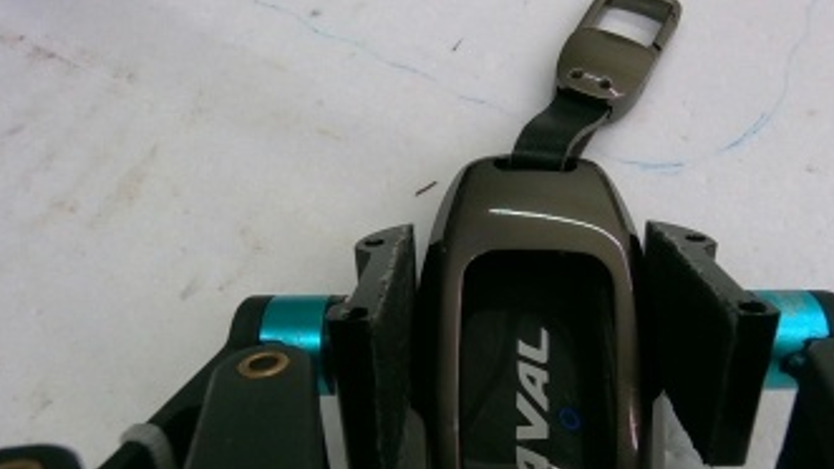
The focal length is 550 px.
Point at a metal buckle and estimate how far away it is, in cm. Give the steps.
Pixel: (605, 64)
Edge pixels: (577, 26), (651, 64)
Apparent span = √((651 − 577)² + (64 − 26)²) = 83 px
Actual span ≈ 2.0 cm
Distance from the camera = focal length × actual span / apparent span = 550 × 2.0 / 83 = 13.3 cm
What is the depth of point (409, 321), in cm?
8.7
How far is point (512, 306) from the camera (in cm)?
8.5
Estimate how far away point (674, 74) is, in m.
0.131
